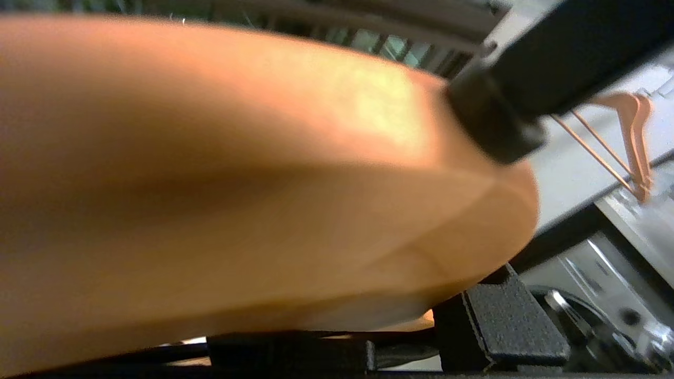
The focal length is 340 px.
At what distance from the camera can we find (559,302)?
532 millimetres

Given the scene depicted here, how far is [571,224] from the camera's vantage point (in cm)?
125.3

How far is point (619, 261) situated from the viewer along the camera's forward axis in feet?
3.71
